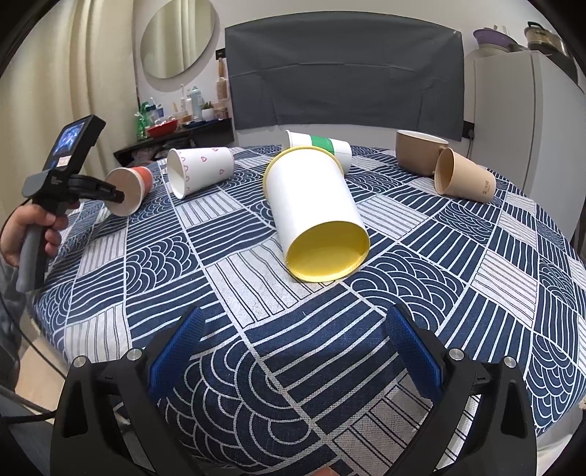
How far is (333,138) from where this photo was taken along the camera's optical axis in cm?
96.8

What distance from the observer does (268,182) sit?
0.584 feet

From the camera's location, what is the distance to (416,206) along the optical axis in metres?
0.237

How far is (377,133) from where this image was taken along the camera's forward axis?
0.903 metres

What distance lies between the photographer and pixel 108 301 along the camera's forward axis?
0.450ft

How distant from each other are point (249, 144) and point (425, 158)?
978 millimetres

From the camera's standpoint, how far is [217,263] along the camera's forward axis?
0.572 ft

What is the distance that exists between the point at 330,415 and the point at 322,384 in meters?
0.017

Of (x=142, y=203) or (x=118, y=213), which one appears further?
(x=142, y=203)

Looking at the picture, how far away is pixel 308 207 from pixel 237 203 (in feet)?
0.509

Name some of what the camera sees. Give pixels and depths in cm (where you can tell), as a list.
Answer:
- green-banded cup (322, 145)
- brown bowl (418, 152): 30.3 cm
- tan cup (463, 178): 22.4 cm
- blue patterned tablecloth (242, 278): 15.9 cm

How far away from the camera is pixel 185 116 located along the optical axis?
99.7cm

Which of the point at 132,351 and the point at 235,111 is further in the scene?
the point at 235,111

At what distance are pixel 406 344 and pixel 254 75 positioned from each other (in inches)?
46.79

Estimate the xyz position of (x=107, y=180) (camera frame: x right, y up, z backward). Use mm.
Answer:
(-269, 92, -238)

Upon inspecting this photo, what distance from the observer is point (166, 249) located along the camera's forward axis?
196 millimetres

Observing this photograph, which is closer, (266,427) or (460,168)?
(266,427)

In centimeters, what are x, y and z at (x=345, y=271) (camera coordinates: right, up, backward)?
(3.7, -1.9, -15.1)
